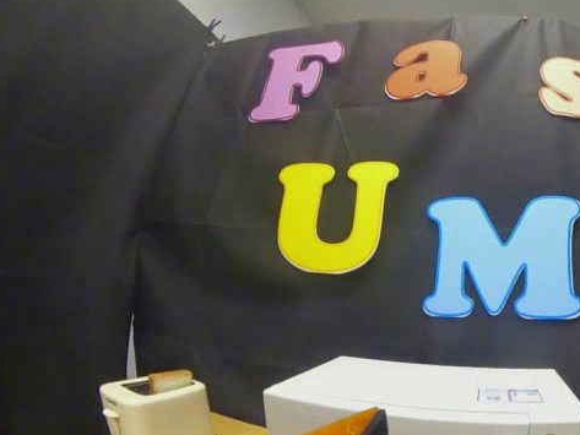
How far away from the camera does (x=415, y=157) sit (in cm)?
89.9

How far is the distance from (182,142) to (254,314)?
62.1 cm

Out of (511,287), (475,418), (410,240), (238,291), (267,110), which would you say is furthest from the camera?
(267,110)

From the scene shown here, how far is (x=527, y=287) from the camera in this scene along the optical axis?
669 mm

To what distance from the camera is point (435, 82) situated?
941mm

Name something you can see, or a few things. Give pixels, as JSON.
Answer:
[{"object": "white toaster", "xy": [157, 419]}]

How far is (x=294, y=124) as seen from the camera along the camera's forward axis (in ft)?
3.587

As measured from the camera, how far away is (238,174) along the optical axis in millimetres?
1105

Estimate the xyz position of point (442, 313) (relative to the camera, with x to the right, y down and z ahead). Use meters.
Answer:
(0.302, 0.226, 0.754)

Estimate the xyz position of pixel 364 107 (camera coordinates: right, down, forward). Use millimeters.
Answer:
(176, -332, 1020)

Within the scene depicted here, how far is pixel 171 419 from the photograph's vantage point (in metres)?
0.619

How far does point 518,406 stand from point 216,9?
7.218 feet

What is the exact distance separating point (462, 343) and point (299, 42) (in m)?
1.116

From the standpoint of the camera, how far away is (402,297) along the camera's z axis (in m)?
0.813

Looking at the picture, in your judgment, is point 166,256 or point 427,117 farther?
point 166,256

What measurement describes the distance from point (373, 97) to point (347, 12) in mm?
1829

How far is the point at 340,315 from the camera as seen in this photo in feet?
2.849

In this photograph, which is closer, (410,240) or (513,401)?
(513,401)
